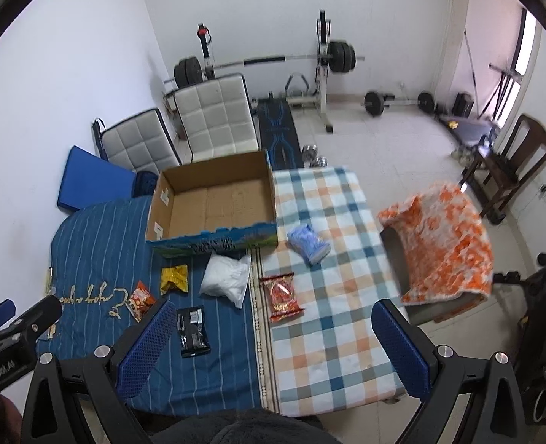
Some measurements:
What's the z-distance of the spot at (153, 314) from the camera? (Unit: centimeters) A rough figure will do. Around 9 cm
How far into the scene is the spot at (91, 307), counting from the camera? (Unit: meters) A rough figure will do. Around 0.52 m
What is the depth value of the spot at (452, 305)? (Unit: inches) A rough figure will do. Around 19 in
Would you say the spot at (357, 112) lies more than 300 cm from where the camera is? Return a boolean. False
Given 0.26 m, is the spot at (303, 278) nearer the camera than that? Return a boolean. False
